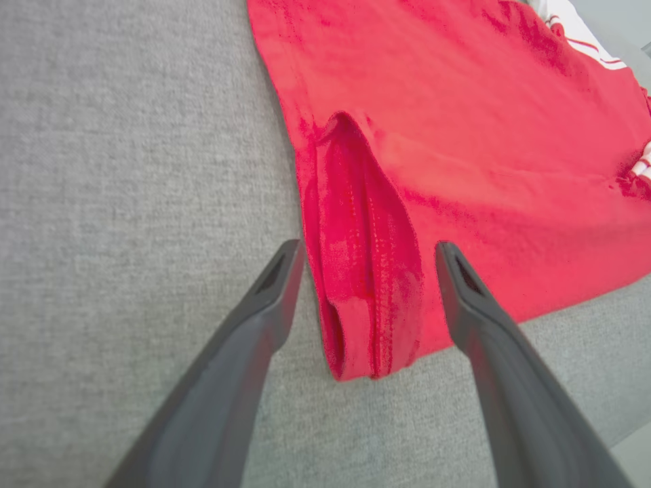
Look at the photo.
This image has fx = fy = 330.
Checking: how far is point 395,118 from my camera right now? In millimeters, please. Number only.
168
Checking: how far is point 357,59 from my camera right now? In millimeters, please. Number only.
168
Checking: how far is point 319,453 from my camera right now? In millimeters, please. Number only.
125
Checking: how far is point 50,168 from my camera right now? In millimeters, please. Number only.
113
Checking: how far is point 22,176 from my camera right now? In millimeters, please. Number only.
110
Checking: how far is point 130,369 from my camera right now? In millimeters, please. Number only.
109
